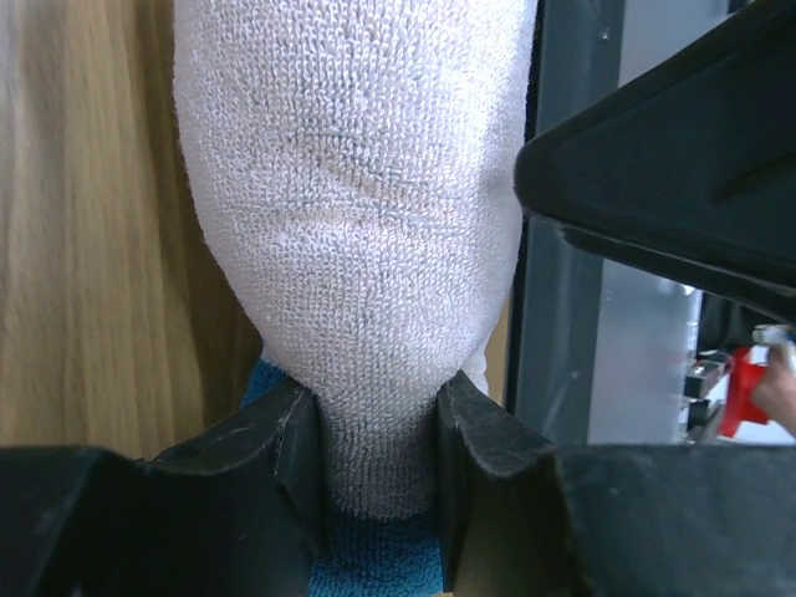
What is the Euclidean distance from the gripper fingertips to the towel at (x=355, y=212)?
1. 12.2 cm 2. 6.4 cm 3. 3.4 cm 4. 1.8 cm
2. 6.4 cm
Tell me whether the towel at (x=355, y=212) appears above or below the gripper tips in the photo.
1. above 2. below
1. above
